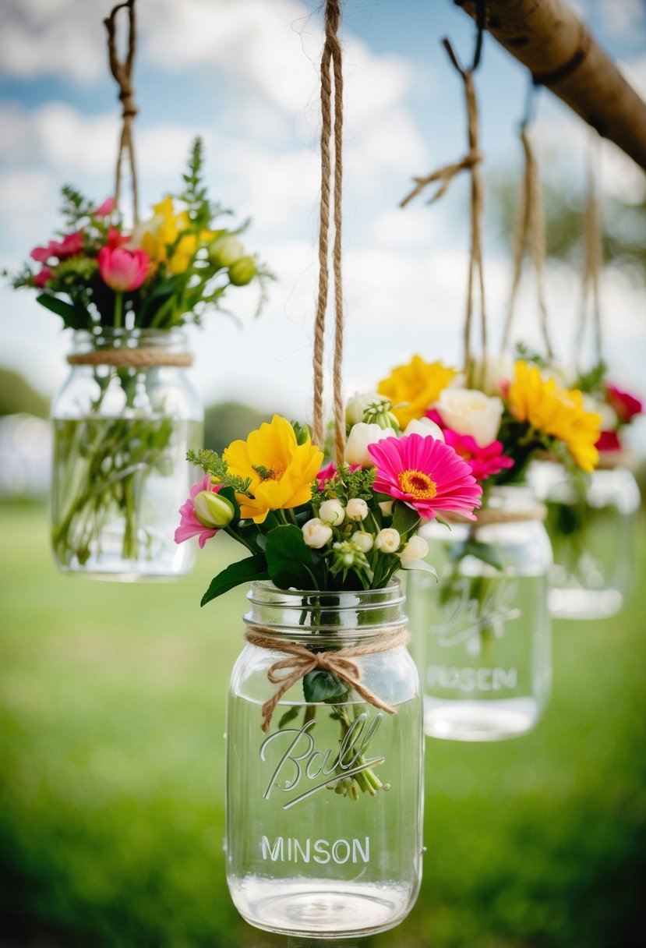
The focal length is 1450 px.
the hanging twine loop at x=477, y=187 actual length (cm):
24.0
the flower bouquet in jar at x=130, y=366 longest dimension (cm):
30.2
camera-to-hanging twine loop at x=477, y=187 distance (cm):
95.0
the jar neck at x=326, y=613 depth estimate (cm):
70.1
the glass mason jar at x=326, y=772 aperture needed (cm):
9.3
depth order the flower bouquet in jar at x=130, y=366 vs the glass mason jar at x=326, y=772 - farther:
flower bouquet in jar
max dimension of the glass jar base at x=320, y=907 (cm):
8.5
